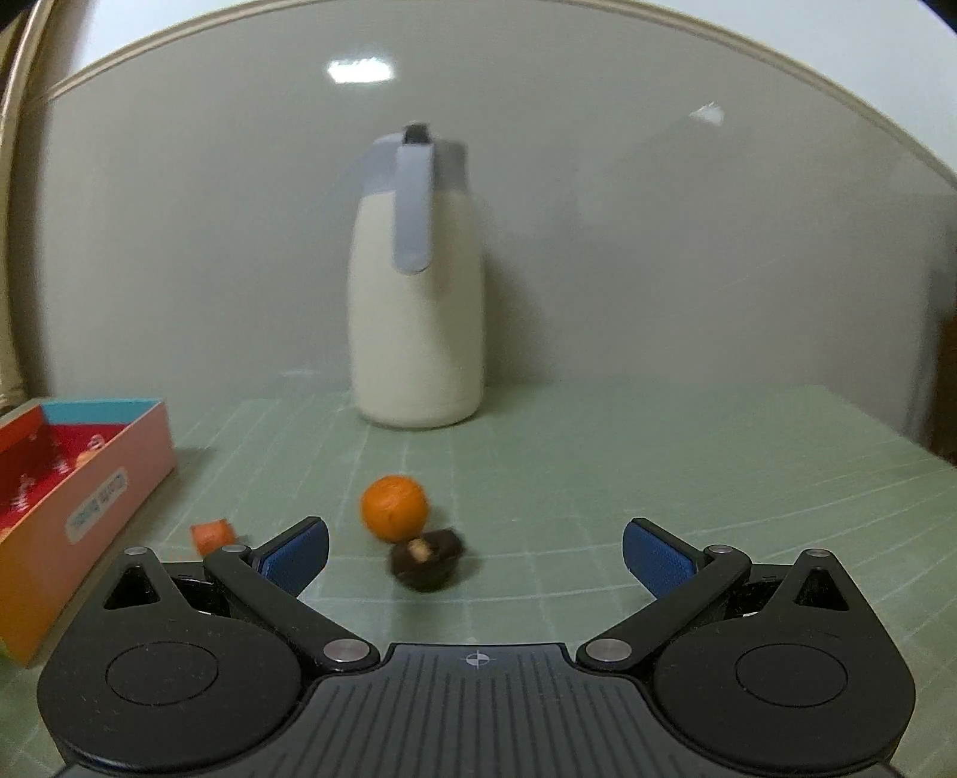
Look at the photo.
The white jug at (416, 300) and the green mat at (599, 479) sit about 20.0 cm from each other.
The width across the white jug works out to 12.2 cm.
